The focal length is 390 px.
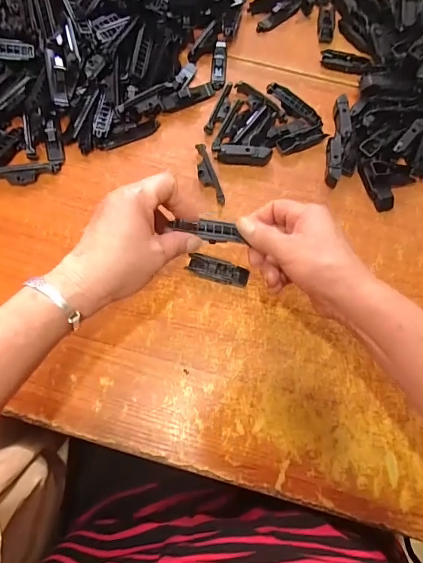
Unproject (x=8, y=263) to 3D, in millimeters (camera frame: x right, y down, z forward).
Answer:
(-220, -20, 421)

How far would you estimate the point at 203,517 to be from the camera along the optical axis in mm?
368

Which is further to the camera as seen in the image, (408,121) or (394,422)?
(408,121)

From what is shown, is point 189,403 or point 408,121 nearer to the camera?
point 189,403

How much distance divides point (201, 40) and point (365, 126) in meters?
0.242

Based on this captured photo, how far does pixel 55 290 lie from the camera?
0.269m

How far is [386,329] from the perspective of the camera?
0.288 metres

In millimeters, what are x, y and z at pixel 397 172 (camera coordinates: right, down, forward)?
(214, -126, 448)

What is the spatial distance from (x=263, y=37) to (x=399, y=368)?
482 mm

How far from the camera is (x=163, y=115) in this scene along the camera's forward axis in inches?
19.50

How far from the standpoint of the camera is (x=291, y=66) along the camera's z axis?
52.2 cm

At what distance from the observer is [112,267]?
0.940 ft

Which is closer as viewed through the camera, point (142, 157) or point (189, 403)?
point (189, 403)

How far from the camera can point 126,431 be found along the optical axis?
1.197ft

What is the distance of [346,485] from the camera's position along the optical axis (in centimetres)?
35.3

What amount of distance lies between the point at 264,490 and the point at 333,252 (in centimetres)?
22.3

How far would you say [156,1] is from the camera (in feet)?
1.526

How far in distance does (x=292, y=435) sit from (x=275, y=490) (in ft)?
0.163

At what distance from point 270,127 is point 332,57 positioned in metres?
0.157

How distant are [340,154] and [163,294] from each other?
26.0 centimetres

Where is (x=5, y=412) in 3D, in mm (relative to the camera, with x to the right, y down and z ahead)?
(-193, 123, 364)
